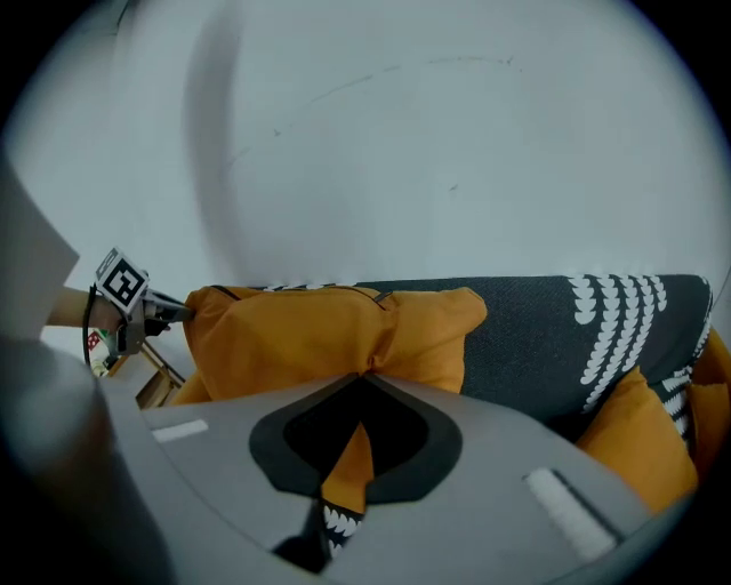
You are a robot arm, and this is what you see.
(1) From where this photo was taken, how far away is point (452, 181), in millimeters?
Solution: About 177 millimeters
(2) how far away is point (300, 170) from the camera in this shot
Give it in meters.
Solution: About 0.224 meters
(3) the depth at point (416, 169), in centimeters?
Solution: About 18.4 centimeters
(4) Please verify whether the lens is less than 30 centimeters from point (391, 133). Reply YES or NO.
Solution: YES
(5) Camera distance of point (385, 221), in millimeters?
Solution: About 235 millimeters
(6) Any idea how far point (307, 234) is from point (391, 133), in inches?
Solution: About 7.9 inches
